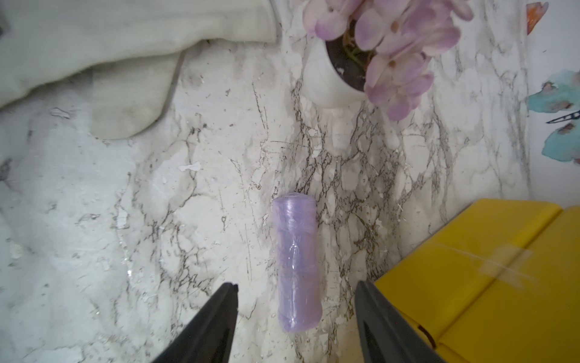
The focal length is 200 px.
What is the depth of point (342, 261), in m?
0.208
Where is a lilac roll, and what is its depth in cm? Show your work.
Pixel: (293, 207)
Edge pixels: (277, 263), (317, 261)
Span in the image = sqrt((317 - 277)^2 + (263 - 261)^2) = 40 px
Actual span ≈ 3.2 cm
Depth = focal length * actual span / span in the image = 200 * 3.2 / 40 = 16.0 cm
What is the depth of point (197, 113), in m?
0.165
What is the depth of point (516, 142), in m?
0.310
